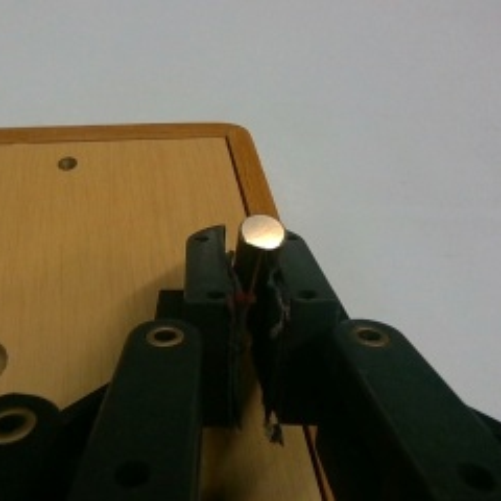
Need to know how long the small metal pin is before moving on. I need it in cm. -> Approximately 1.2 centimetres
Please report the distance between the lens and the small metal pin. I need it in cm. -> Approximately 7.9 centimetres
